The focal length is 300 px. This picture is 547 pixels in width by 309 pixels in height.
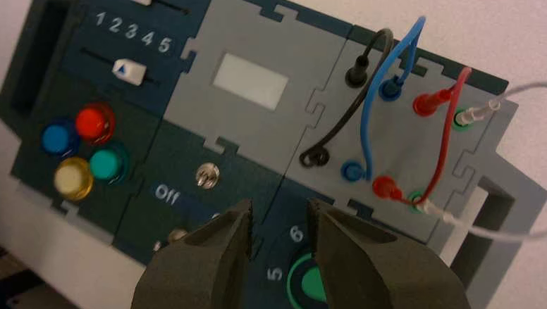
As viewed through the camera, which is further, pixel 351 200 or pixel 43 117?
pixel 43 117

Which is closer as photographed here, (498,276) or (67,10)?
(498,276)

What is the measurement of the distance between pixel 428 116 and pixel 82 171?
0.247 metres

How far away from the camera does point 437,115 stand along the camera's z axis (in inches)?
7.45

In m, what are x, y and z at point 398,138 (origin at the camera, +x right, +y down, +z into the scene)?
(0.079, -0.010, 0.193)

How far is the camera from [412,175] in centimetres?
19.1

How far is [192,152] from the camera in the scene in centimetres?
21.4

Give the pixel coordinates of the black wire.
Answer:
(347,115)

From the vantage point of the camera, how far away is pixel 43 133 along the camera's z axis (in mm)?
227

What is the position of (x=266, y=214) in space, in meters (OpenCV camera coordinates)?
(-0.005, 0.041, 0.206)

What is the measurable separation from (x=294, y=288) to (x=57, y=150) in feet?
0.666

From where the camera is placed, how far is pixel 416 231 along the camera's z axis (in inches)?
7.51

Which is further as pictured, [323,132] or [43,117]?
[43,117]

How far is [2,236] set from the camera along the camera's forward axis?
339mm

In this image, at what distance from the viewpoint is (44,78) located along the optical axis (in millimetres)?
243

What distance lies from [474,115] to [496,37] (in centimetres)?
14.6

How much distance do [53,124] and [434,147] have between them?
274 millimetres

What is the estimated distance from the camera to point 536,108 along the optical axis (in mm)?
257
